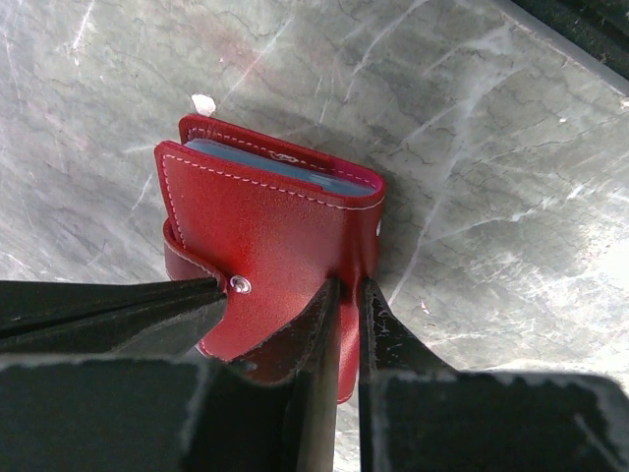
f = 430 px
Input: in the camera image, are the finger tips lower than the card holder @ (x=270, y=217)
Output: Yes.
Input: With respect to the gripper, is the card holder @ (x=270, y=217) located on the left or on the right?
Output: Left.
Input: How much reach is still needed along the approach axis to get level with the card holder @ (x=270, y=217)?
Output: Around 0.007 metres.
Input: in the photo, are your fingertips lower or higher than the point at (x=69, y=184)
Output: Lower.
